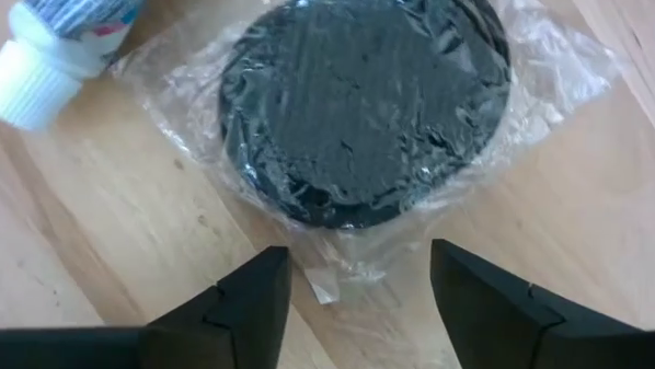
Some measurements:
Operator: Looking at this photo, what's the depth of the point at x=170, y=288?
Robot: 104 mm
Operator: In this image, is the point at x=32, y=229 over 200 mm away from the camera?
Robot: no
Operator: Which is farther out, the point at x=64, y=255 or the point at x=618, y=102?
Robot: the point at x=618, y=102
Operator: How far back from the lens is the point at x=73, y=106?
Robot: 104 mm
Operator: Distance between the point at x=32, y=229 and the point at x=170, y=288 please
Robot: 43 mm
